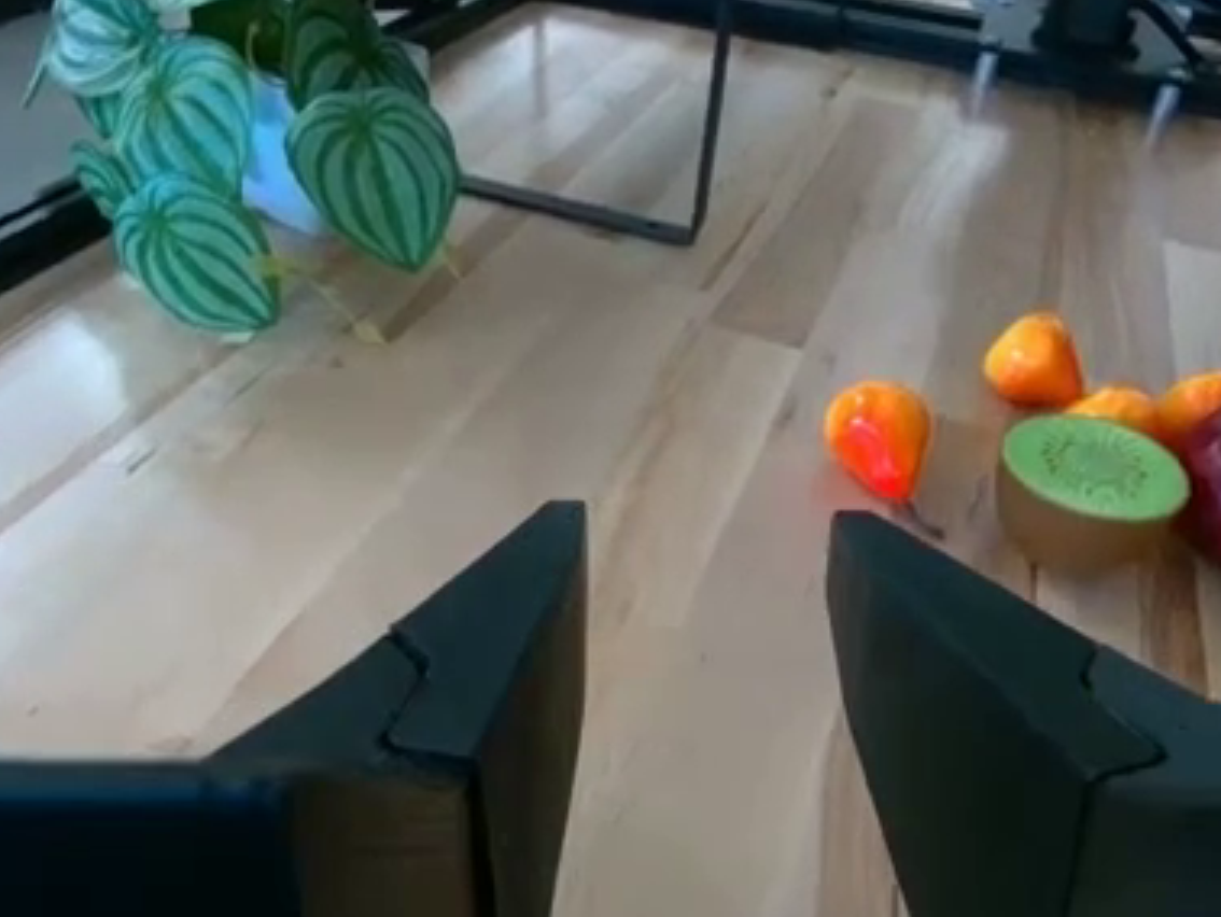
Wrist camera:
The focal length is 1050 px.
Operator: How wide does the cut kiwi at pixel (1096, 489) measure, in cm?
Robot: 5.0 cm
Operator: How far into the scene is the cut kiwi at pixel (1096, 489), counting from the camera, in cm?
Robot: 28.3 cm
